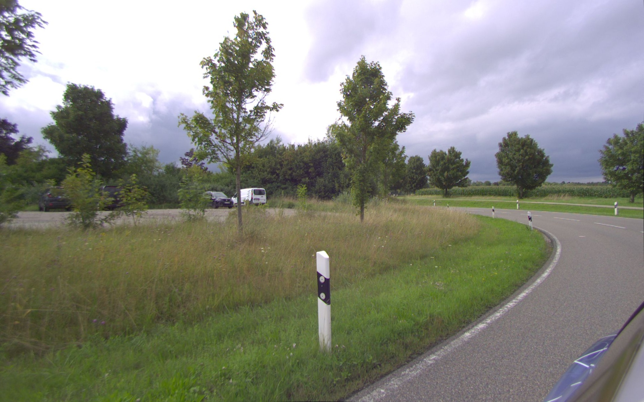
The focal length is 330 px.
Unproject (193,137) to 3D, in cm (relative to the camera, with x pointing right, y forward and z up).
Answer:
(-338, 903, 156)

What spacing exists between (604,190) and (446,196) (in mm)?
25307

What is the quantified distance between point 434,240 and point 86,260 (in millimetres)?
9680

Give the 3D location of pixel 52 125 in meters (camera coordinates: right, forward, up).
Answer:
(-23.60, 29.67, 6.15)

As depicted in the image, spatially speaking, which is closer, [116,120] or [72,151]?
[72,151]

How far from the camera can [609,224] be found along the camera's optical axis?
18639 mm

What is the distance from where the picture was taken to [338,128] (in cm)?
1309

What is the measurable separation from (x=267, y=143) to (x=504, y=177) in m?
39.1

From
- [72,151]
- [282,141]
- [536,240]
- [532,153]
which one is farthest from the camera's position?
[532,153]

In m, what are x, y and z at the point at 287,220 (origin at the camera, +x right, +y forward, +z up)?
(-1.19, 13.31, -0.90)

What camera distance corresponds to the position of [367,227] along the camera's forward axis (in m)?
12.7

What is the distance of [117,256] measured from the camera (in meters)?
7.39

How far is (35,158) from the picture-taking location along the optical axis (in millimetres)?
29873

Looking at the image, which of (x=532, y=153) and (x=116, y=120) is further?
(x=532, y=153)

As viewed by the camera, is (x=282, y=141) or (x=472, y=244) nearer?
(x=472, y=244)

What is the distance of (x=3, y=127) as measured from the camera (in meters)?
33.4

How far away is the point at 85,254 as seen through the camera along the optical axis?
6.53 metres

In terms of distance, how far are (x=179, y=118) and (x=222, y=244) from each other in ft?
11.4

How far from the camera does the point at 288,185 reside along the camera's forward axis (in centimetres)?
3821

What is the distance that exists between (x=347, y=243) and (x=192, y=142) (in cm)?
506

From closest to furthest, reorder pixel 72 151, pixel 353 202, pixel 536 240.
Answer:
pixel 536 240
pixel 353 202
pixel 72 151

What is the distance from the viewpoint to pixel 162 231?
10015 millimetres

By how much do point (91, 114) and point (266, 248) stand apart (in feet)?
101
